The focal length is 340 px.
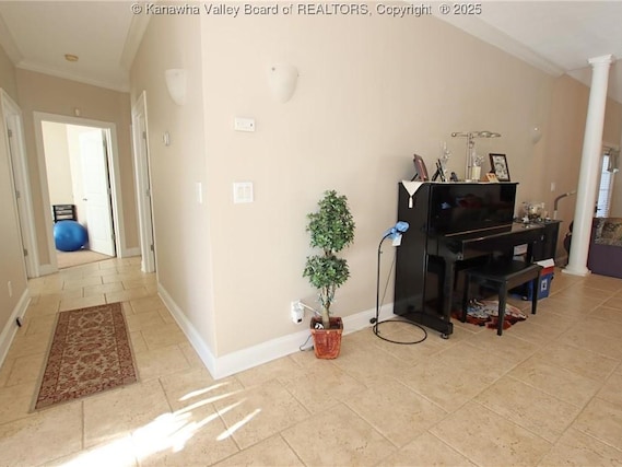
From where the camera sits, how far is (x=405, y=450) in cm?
155

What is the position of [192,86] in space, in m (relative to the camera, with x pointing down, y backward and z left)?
(-0.84, -1.97, 0.68)

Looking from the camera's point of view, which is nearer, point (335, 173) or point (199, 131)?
point (199, 131)

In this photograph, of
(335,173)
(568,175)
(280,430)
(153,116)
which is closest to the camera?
(280,430)

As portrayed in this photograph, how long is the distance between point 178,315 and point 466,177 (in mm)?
2887

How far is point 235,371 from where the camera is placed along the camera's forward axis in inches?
84.6

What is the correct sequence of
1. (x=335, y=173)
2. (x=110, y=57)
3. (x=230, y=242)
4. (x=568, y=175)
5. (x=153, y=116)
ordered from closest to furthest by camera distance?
(x=230, y=242), (x=335, y=173), (x=153, y=116), (x=110, y=57), (x=568, y=175)

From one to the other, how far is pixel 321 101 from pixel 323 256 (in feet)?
3.38

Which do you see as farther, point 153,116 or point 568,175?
point 568,175

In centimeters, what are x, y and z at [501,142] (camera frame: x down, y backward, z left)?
(-99, -377, -207)

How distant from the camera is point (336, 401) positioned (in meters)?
1.87

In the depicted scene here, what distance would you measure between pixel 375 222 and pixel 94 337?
7.72ft

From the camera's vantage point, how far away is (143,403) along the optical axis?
1.87 metres

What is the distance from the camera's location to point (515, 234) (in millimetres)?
3074

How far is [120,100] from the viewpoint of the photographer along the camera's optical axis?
4889 mm

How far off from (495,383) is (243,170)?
195 cm

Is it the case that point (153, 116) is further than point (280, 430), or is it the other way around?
point (153, 116)

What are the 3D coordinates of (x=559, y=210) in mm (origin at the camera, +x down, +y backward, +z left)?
(-351, -5299, -3778)

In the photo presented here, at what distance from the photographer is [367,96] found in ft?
8.13

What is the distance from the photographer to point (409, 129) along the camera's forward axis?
2766 mm

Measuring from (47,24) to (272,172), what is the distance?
273 cm

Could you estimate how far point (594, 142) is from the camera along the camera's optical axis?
13.4 feet

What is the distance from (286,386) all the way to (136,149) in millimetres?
3431
